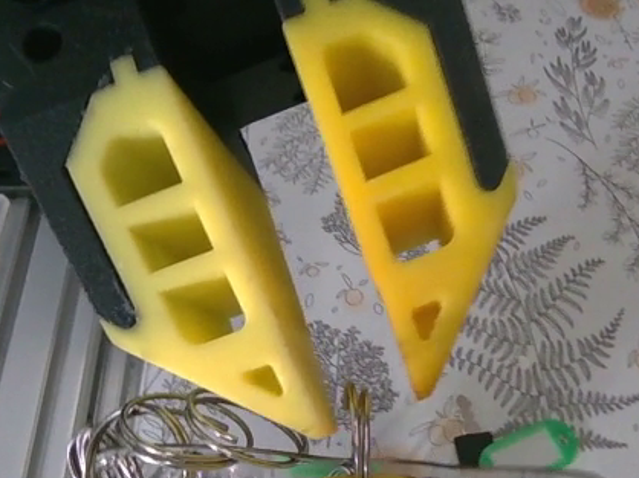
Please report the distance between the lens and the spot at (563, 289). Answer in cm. 29.8
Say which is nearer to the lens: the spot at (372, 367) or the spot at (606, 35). spot at (372, 367)
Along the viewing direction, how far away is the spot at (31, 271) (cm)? 31.8
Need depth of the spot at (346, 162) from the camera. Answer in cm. 8.7
